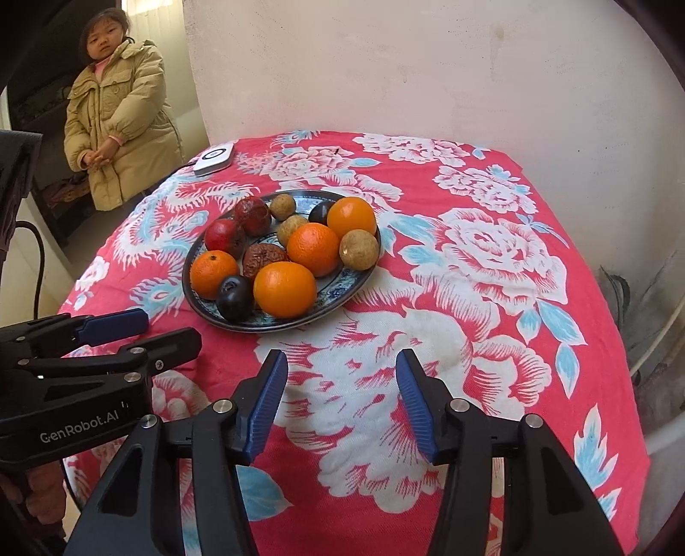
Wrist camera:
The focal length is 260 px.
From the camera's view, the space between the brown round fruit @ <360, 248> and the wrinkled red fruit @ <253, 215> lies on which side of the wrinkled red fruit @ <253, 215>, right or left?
Right
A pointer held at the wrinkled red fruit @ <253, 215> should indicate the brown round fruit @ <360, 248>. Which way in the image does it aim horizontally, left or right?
Right
